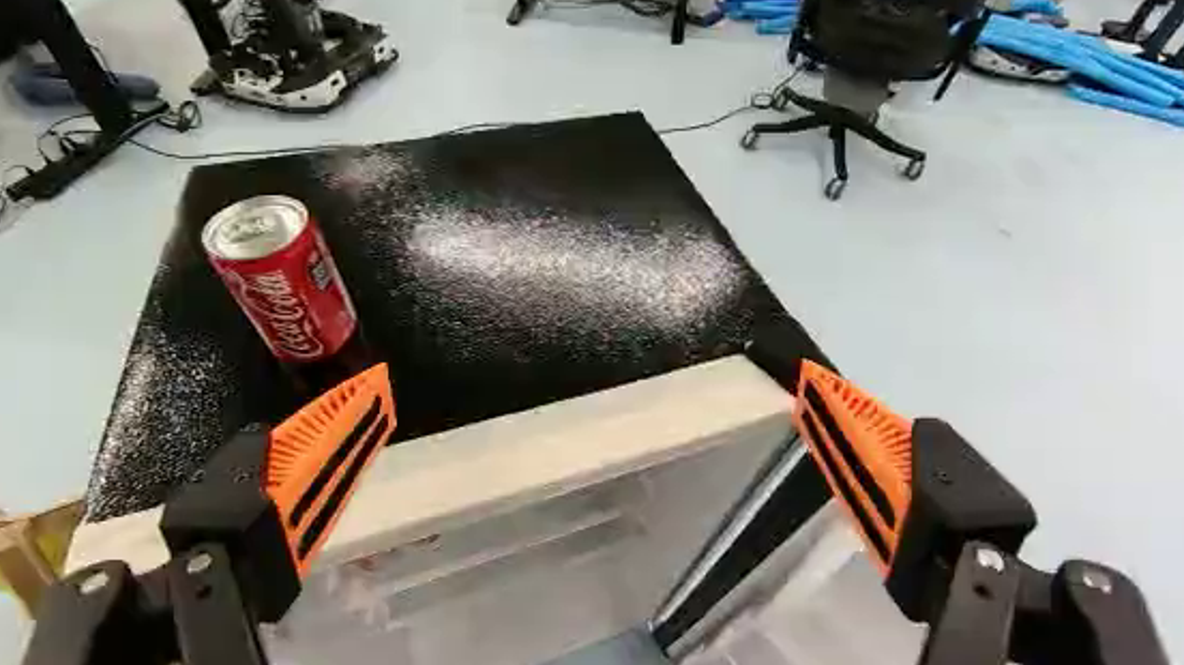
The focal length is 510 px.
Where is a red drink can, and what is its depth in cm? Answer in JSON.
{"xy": [264, 247], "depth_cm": 29.3}
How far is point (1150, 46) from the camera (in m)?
2.557
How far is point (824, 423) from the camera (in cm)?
15.8
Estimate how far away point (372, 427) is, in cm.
16.9
